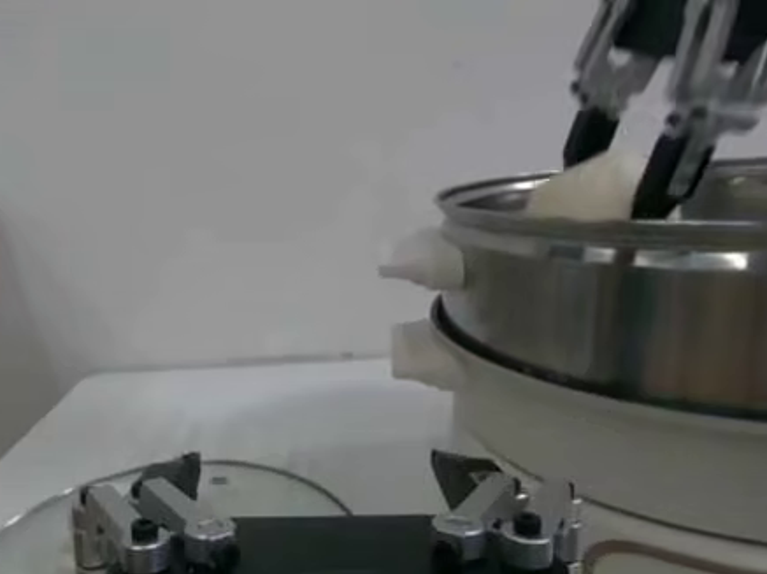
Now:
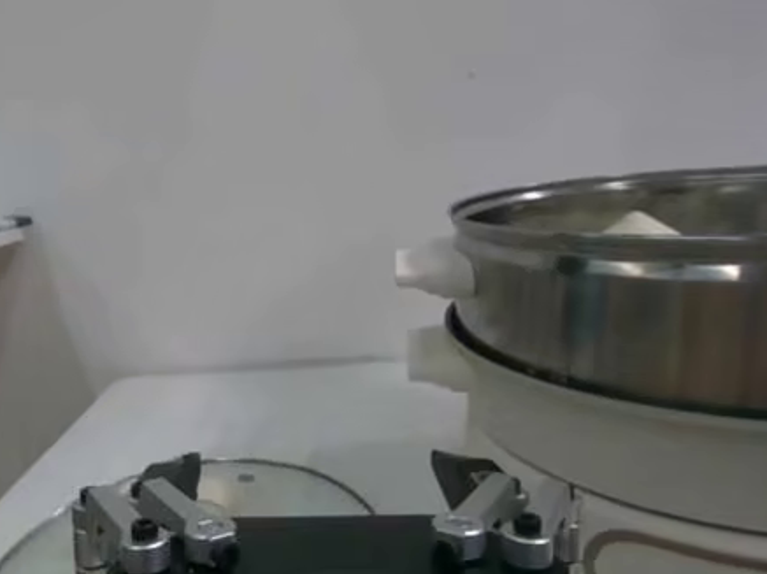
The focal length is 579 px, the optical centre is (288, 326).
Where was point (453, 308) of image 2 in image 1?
[440, 301]
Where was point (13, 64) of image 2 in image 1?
out of view
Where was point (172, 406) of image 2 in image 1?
[143, 404]
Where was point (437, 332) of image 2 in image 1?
[424, 327]
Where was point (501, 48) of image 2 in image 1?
[487, 35]
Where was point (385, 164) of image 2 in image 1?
[366, 154]
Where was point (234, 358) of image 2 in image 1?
[209, 355]
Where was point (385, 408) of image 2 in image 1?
[365, 406]
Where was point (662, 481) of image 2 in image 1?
[666, 488]
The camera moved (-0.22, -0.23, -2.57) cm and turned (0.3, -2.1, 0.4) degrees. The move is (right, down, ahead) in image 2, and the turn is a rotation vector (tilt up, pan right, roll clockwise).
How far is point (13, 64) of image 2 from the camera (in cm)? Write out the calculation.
In image 1: out of view, so can't triangulate
Estimated depth ~ 66.8 cm
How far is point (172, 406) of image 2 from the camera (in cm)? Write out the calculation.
In image 1: (143, 404)
Lens distortion: small
Corrected for the turn = (143, 404) rotated by (-0.3, 2.1, -0.4) degrees = (166, 407)
Shift in x = 166 - 172 = -6 px, too small to triangulate
Estimated depth ~ 66.2 cm
